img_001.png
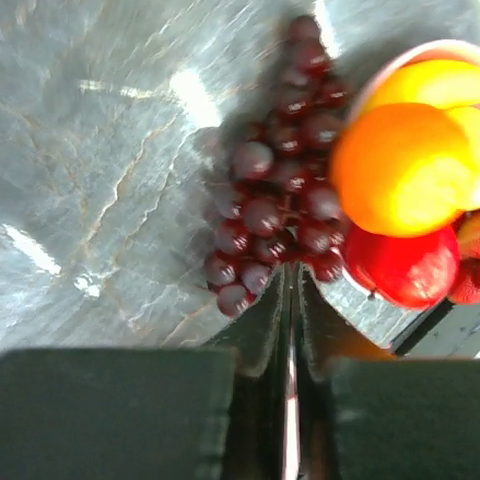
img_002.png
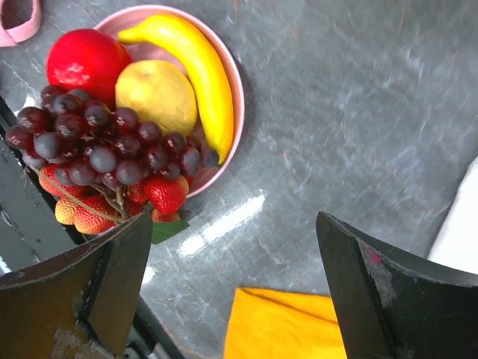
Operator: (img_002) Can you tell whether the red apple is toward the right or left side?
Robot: left
